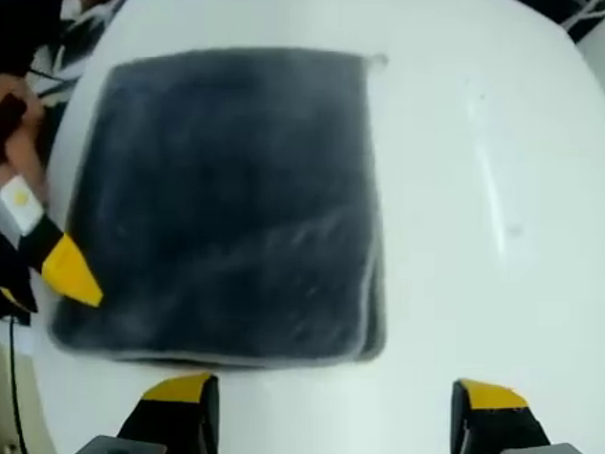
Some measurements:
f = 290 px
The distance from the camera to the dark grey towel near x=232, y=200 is 26.4 centimetres.
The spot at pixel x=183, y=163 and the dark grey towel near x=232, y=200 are 6.7 centimetres apart.
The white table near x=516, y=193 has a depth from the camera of 29.5 centimetres.
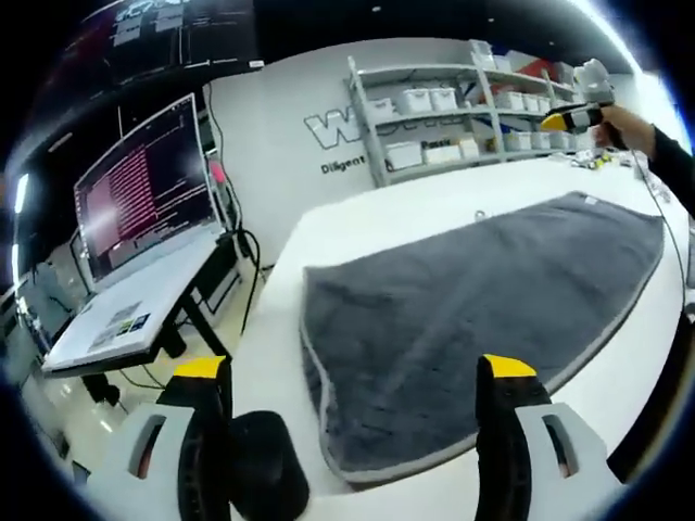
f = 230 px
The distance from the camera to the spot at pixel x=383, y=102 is 193.7 centimetres.
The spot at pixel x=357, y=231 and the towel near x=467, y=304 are 36.3 centimetres apart.
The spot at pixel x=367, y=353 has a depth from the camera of 19.8 centimetres.
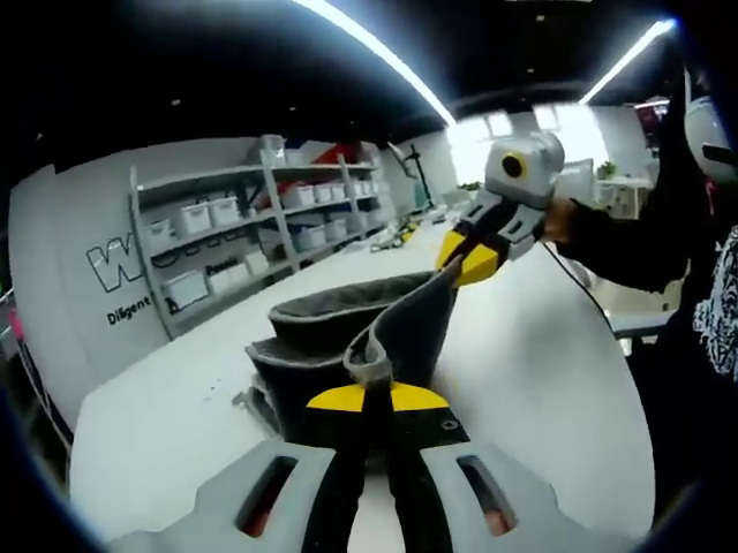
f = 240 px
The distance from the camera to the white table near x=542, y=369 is 20.5 centimetres.
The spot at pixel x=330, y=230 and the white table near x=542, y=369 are 345.7 centimetres apart.
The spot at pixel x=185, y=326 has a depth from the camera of 193.6 centimetres.
